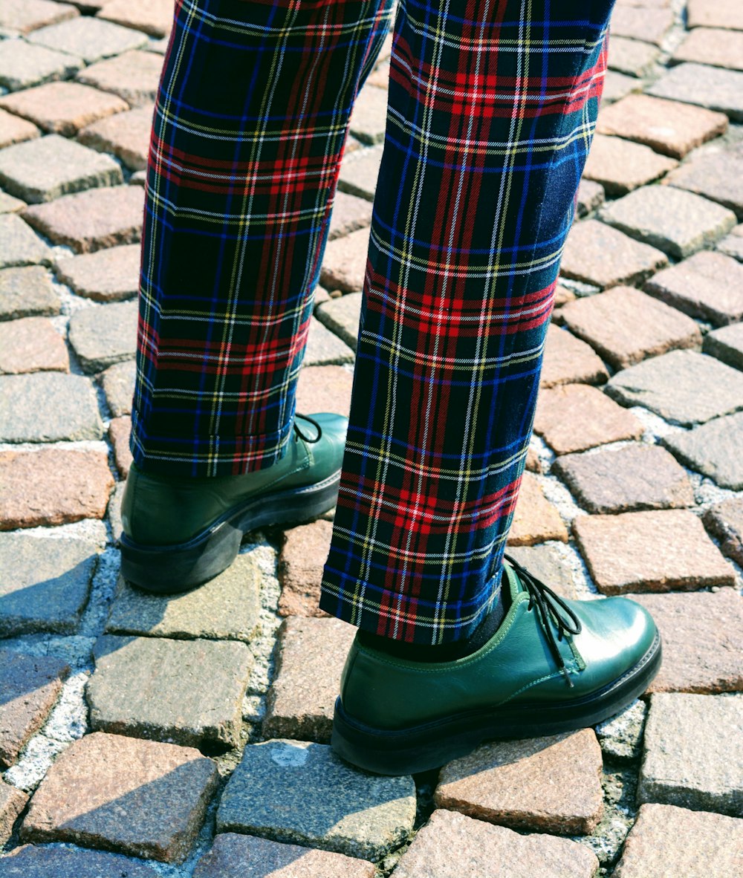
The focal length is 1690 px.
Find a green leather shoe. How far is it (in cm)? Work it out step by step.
Position in the image: (498, 683)
Opposite edges: (332, 735), (656, 630)
Span in pixels = sqrt((656 - 332)^2 + (735 - 630)^2) = 341 px
Real span: about 27.0 cm
Distance = focal length * real span / span in pixels = 1690 * 27.0 / 341 = 133.8 cm
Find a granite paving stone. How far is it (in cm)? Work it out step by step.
Position in the image: (315, 801)
Opposite edges: (227, 783), (414, 818)
Span in pixels = sqrt((414 - 227)^2 + (818 - 783)^2) = 190 px
Real span: about 14.6 cm
Distance = focal length * real span / span in pixels = 1690 * 14.6 / 190 = 129.9 cm
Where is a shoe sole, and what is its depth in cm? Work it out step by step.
Position in the image: (483, 725)
Opposite edges: (338, 754), (654, 675)
Span in pixels = sqrt((654 - 338)^2 + (754 - 675)^2) = 326 px
Real span: about 25.8 cm
Distance = focal length * real span / span in pixels = 1690 * 25.8 / 326 = 133.7 cm
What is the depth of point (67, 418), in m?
1.73
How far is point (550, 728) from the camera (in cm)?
136.7
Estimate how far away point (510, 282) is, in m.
1.17
